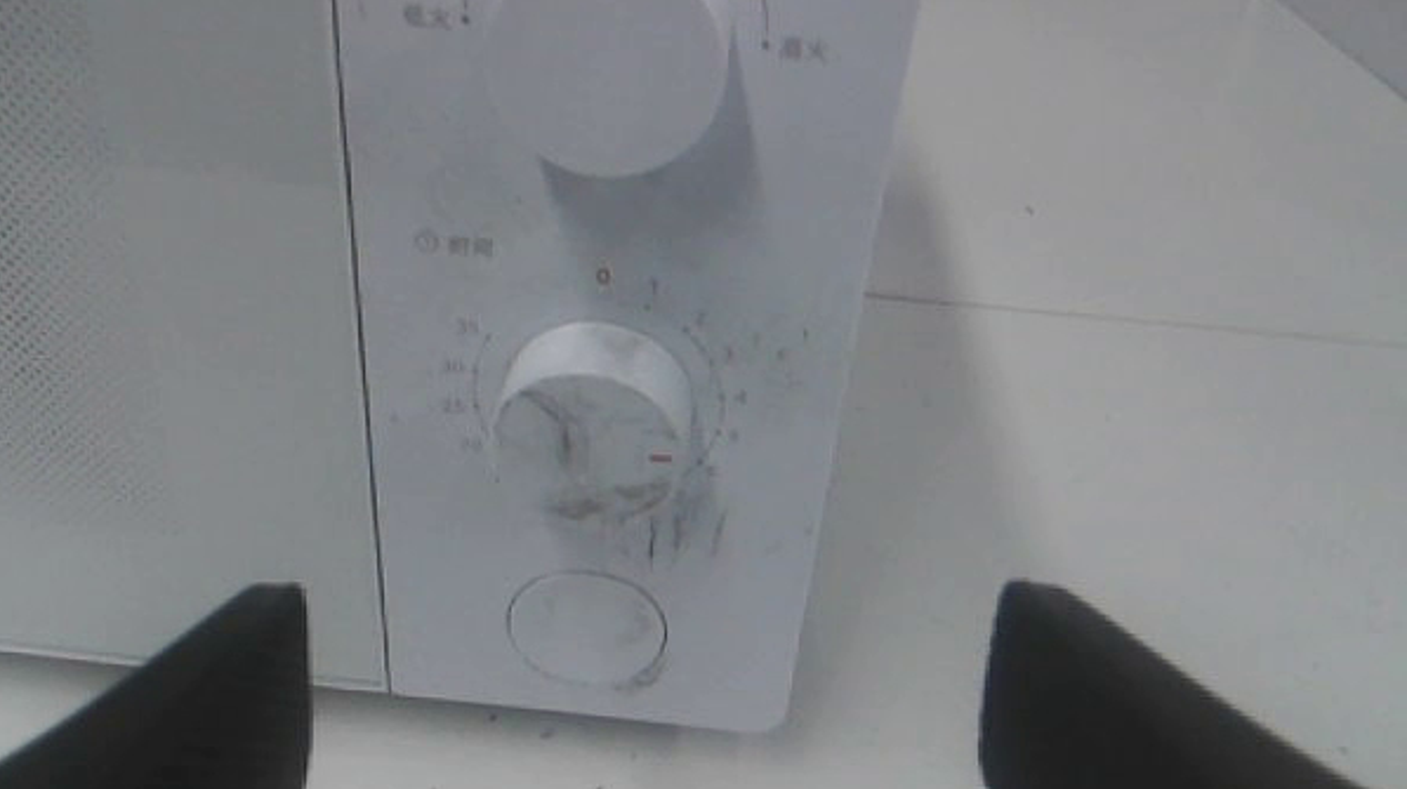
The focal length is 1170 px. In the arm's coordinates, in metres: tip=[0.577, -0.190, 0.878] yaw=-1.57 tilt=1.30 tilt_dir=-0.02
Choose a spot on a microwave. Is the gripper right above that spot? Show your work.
Microwave: at (387, 208)
Spot straight below the gripper: below the picture
Gap right in the picture ≈ -0.045 m
Gap up in the picture ≈ 0.108 m
Picture right, in the arm's axes = (cos(yaw), sin(yaw)) = (cos(-1.57), sin(-1.57)) = (0.001, -1.000)
Picture up, in the arm's axes = (-sin(yaw), cos(yaw)) = (1.000, 0.001)
Move = gap right × picture right + gap up × picture up = -0.045 × (0.001, -1.000) + 0.108 × (1.000, 0.001) = (0.108, 0.045) m
Target = tip + move = (0.577, -0.190) + (0.108, 0.045) = (0.685, -0.145) m
Length of the move = √(0.108² + 0.045²) = 0.117 m
Lined up (within 0.02 m)? 0.117 ≥ 0.02, so no
